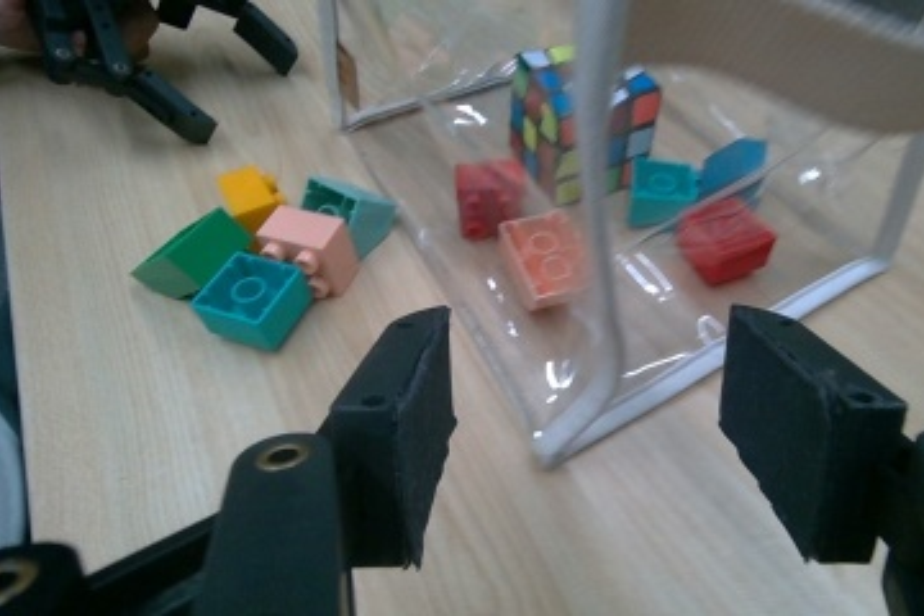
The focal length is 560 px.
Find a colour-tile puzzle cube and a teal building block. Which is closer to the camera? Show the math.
Colour-tile puzzle cube: pixel (542, 127), depth ~ 27.4 cm
Teal building block: pixel (252, 301), depth ~ 22.5 cm
Depths: 22.5 < 27.4
Closer: teal building block
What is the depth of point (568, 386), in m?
0.230
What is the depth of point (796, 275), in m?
0.271
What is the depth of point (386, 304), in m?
0.253
